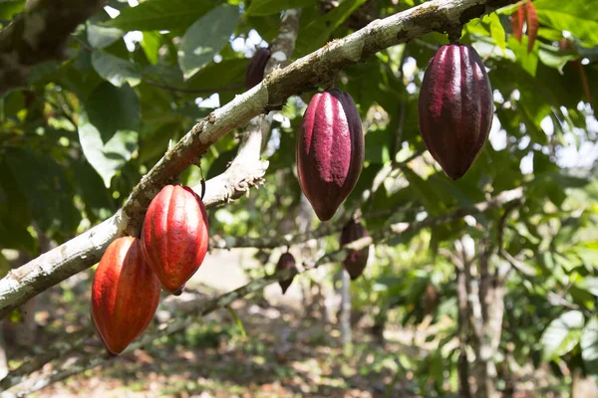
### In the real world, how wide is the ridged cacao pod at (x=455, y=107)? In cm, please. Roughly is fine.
That'd be about 9 centimetres.

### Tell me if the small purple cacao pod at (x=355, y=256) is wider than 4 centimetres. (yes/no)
Yes

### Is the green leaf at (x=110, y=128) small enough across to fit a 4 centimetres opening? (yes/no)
No

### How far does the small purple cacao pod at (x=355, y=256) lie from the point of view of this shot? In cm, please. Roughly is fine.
The small purple cacao pod at (x=355, y=256) sits about 169 centimetres away.

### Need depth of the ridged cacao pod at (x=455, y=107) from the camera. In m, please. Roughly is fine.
Roughly 1.06 metres.

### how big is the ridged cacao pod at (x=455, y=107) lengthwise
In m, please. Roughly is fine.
It comes to about 0.16 metres.

